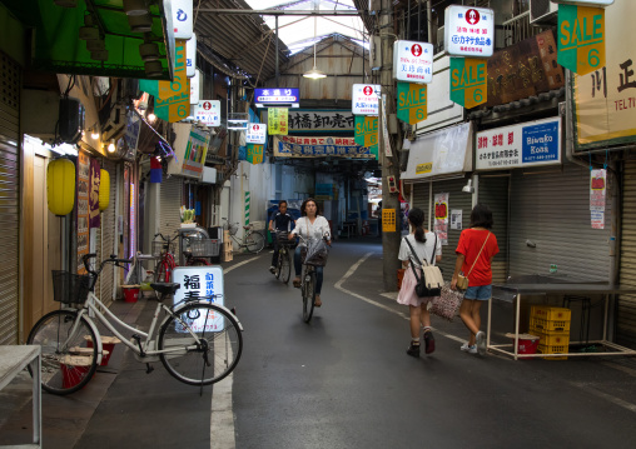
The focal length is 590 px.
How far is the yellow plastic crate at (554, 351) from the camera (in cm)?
754.3
